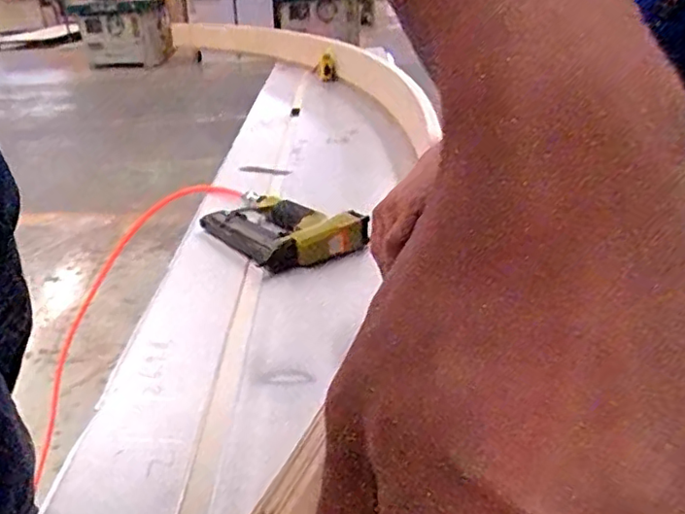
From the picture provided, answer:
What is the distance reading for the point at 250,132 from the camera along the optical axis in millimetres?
1405

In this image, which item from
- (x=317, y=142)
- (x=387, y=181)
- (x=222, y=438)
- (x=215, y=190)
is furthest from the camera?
(x=317, y=142)

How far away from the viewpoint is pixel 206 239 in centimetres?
76.4

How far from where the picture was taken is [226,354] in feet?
1.820

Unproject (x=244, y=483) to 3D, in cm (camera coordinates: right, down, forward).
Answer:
(-6.9, 16.2, 42.1)

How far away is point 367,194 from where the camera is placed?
1072 mm

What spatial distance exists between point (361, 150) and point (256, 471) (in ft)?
2.592

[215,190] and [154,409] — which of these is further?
[215,190]

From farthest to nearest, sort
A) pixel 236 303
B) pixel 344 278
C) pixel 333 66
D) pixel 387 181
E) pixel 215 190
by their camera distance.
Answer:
pixel 333 66, pixel 387 181, pixel 215 190, pixel 344 278, pixel 236 303

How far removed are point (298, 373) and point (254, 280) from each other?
6.42 inches

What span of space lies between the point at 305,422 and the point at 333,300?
7.98 inches

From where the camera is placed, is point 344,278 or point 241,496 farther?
point 344,278

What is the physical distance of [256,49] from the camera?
207.7 centimetres

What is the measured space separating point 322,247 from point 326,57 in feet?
3.458

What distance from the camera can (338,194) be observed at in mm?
1129

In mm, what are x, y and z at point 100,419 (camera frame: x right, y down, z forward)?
(-199, 134, 472)

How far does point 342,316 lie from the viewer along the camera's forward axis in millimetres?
635

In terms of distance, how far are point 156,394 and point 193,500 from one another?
0.129 metres

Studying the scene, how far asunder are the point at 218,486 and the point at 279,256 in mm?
326

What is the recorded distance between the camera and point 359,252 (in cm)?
72.3

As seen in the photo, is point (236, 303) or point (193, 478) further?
point (236, 303)

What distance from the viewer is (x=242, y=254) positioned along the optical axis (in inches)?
28.74

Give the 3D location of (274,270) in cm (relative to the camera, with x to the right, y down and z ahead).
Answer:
(-7.8, 1.6, 69.4)
